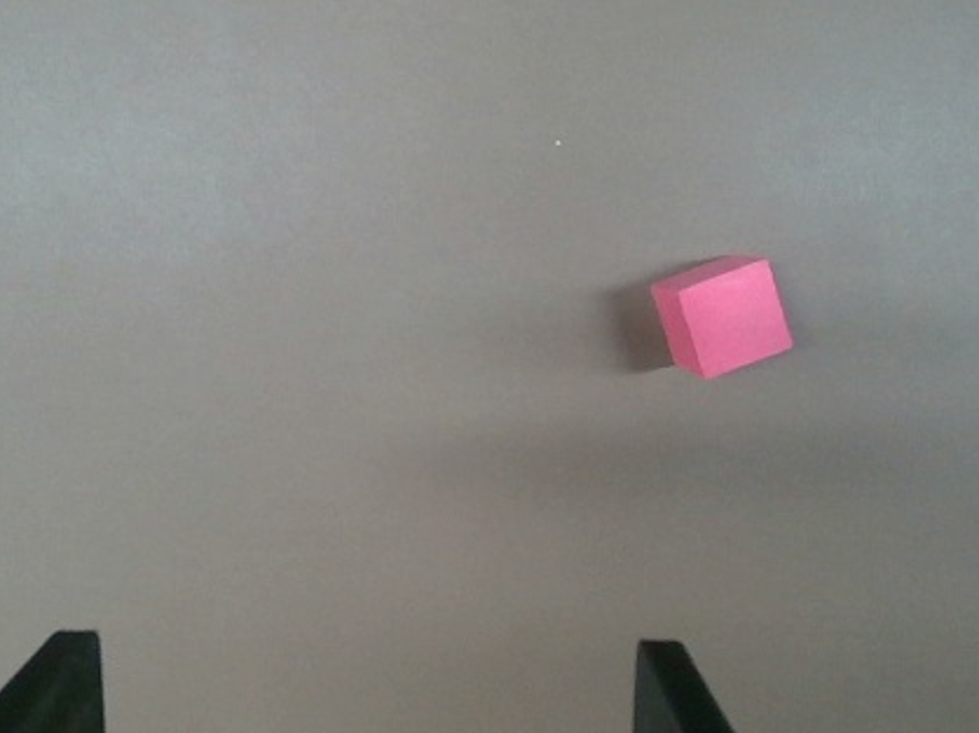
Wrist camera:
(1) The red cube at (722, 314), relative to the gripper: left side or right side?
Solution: right
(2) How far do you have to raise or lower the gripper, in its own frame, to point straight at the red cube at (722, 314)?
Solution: 0.047 m up
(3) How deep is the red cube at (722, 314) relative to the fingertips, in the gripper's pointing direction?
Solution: 0.403 m
